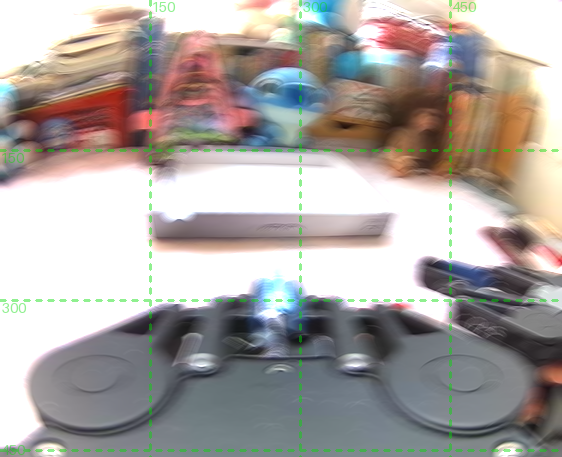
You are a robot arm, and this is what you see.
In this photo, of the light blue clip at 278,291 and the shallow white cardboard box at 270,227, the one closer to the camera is the light blue clip.
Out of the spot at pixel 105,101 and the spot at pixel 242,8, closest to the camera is the spot at pixel 105,101.
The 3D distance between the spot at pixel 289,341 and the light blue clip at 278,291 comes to 5 cm.
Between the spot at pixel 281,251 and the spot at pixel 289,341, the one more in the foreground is the spot at pixel 289,341.
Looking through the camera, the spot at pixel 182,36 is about 42 cm away.
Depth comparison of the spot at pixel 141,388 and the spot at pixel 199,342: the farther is the spot at pixel 199,342.
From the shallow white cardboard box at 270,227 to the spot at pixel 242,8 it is 57 cm.
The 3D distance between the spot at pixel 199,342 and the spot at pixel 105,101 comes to 54 cm.
